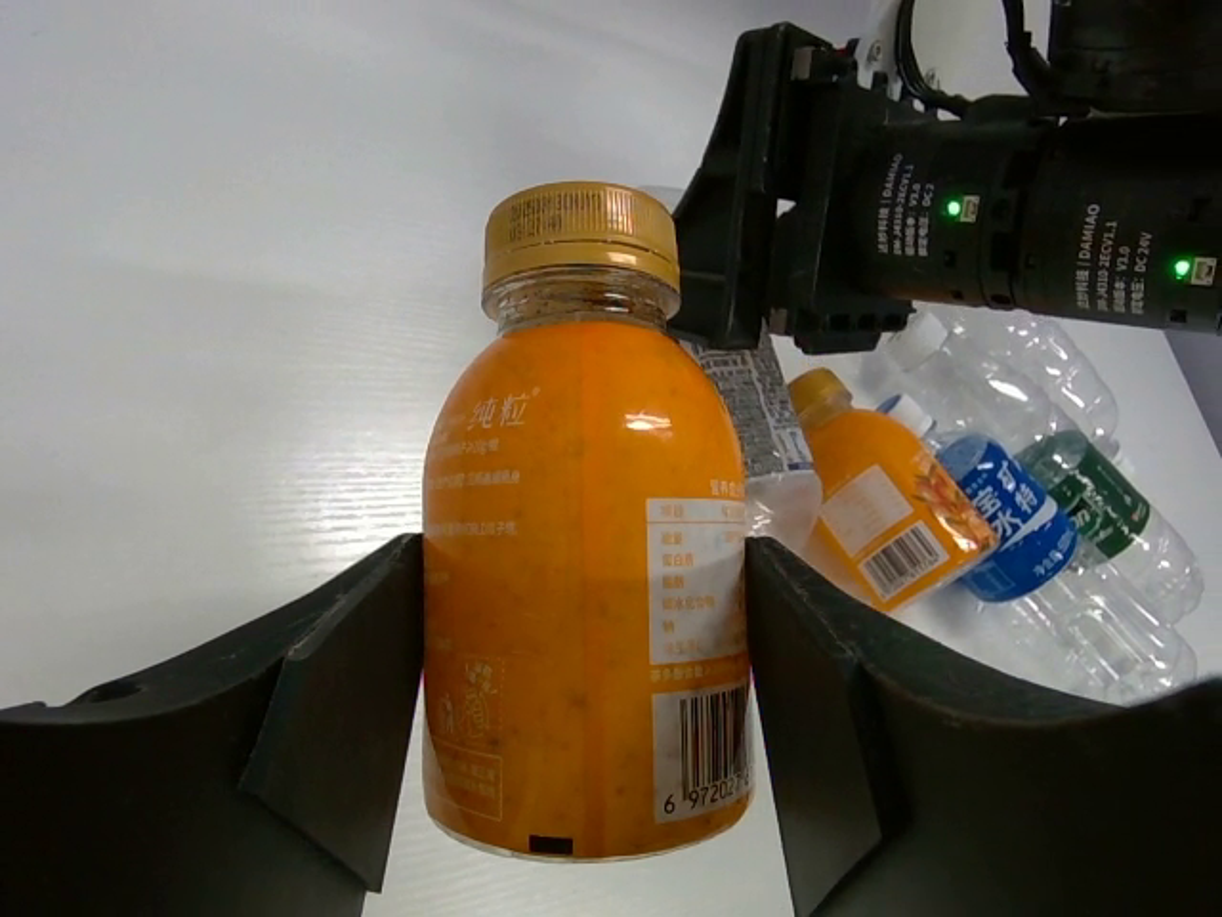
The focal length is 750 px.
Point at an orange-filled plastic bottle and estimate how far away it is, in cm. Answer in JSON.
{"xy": [583, 556], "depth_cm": 11.5}
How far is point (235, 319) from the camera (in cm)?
27.9
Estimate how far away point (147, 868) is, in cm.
6.3
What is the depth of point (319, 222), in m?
0.310
